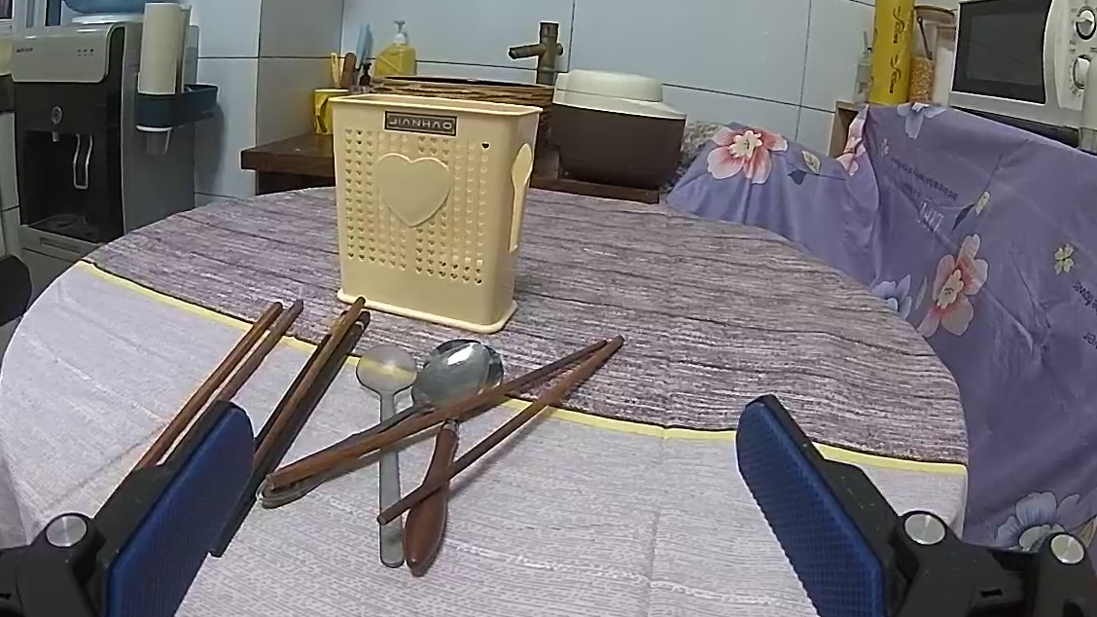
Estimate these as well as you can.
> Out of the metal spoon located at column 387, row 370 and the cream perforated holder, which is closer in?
the metal spoon
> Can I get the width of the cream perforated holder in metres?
0.136 m
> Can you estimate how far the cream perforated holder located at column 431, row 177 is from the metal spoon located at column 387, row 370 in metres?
0.132 m
